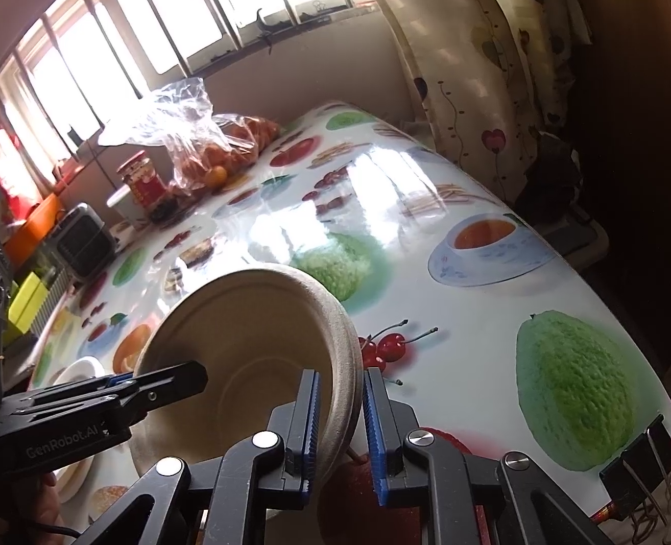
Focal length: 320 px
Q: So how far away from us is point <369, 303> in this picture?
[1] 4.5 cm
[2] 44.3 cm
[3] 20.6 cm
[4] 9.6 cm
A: 3
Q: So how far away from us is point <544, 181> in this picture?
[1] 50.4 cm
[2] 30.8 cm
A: 1
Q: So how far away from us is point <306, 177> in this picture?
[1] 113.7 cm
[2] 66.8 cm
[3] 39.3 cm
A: 3
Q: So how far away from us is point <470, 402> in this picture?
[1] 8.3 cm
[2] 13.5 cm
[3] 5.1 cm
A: 2
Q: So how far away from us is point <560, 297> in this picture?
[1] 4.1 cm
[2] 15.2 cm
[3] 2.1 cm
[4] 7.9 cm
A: 2
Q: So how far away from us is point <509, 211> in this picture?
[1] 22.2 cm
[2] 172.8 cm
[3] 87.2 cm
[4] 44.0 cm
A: 1
